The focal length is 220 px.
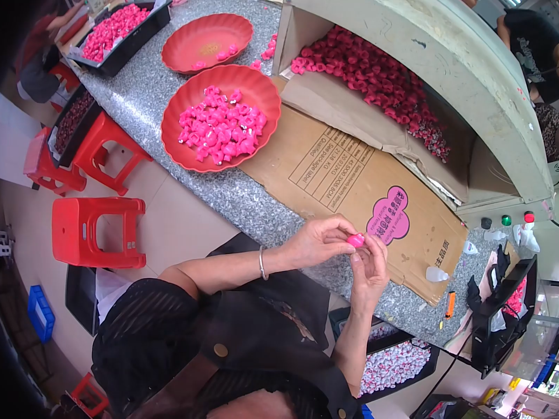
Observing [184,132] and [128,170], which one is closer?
[184,132]

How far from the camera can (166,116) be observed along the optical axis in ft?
1.243

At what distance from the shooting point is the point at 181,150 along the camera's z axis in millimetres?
395

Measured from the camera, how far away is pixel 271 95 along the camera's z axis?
398 mm

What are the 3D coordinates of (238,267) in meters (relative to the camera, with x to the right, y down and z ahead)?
(-0.069, 0.094, 0.338)

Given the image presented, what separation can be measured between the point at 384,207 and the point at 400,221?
5.2 centimetres

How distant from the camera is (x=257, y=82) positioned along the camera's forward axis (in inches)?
15.82

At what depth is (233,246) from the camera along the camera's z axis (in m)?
0.586

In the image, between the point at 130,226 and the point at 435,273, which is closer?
the point at 435,273

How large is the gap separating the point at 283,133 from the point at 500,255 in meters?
0.797

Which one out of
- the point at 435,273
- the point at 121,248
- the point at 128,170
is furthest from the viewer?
the point at 128,170

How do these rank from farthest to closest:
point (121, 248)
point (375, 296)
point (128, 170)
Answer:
point (128, 170), point (121, 248), point (375, 296)

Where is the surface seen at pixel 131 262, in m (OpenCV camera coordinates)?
(-0.847, 0.295, 0.975)

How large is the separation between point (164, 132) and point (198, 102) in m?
0.110

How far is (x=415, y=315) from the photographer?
15.96 inches

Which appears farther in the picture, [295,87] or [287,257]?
[295,87]

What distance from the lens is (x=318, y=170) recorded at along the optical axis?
418 millimetres

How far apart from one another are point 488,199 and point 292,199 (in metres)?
0.440

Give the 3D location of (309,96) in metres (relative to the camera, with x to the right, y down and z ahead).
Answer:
(0.060, -0.246, 0.420)

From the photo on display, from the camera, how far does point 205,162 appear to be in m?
0.403

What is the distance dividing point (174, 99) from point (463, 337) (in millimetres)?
1012

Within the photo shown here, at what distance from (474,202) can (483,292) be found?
1.170 feet

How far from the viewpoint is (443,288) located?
1.322 ft
